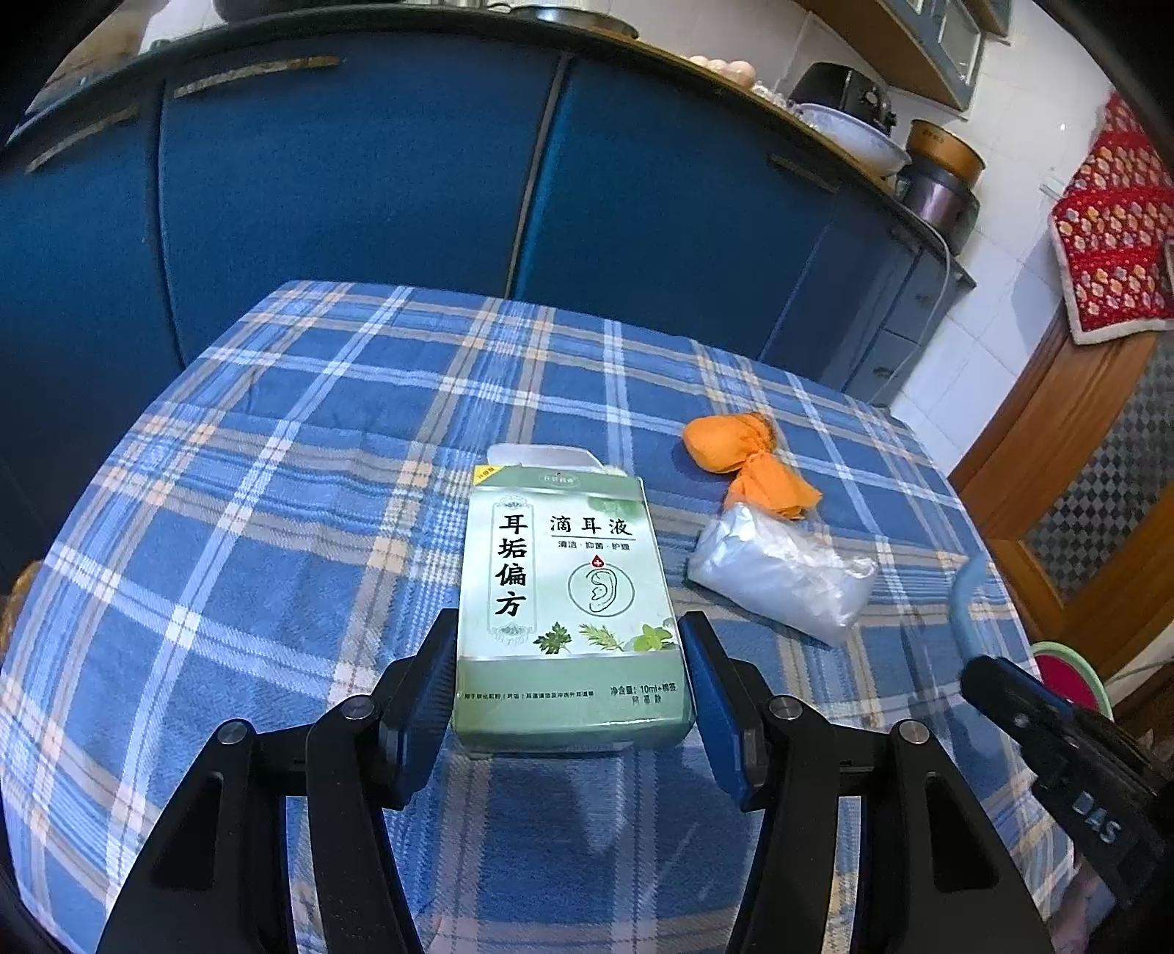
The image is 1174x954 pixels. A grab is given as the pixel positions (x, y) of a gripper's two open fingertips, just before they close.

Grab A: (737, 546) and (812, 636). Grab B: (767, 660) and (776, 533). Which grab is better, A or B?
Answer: B

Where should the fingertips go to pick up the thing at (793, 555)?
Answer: [[677, 534], [857, 641]]

